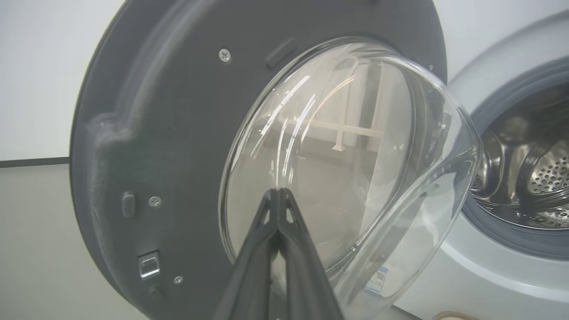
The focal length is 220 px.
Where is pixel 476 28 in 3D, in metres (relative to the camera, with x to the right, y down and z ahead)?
(0.275, -0.180, 0.296)

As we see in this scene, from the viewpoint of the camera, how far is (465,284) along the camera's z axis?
16.23 inches

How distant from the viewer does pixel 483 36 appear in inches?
11.63

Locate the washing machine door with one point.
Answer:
[169,133]

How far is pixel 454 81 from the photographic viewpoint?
336 mm

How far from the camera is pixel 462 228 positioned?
0.40 metres

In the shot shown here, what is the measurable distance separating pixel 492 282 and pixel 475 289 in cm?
3.5

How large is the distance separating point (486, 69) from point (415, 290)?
0.46 meters

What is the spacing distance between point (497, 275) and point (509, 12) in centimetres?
44.3

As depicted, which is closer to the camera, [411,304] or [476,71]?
[476,71]

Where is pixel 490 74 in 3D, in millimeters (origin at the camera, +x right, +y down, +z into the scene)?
(306, -120, 310)

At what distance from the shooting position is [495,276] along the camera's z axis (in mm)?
387

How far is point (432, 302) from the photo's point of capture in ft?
1.53

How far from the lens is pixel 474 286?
404 millimetres

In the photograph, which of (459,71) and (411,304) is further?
(411,304)

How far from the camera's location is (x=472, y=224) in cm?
39.2

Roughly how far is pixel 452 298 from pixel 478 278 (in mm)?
77
